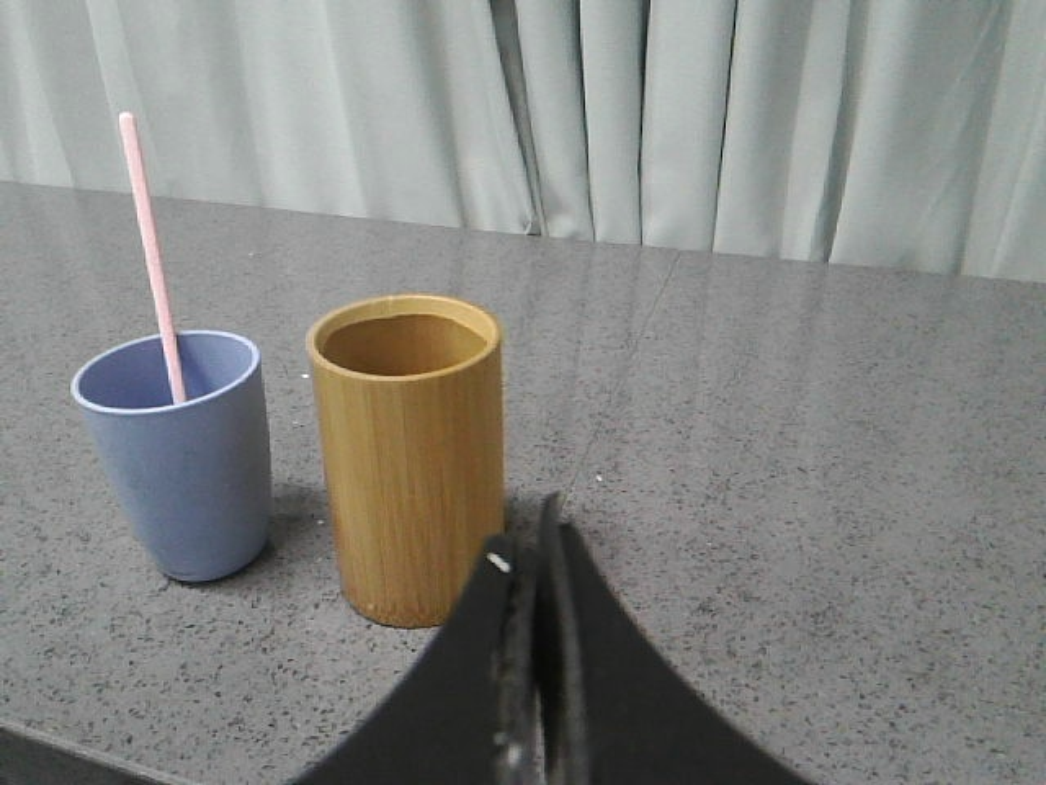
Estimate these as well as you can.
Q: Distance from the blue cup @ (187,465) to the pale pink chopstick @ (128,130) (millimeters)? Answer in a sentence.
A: The distance is about 167 millimetres.
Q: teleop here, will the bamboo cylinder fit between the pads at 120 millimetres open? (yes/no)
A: yes
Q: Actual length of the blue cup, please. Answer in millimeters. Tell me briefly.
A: Somewhere around 120 millimetres.
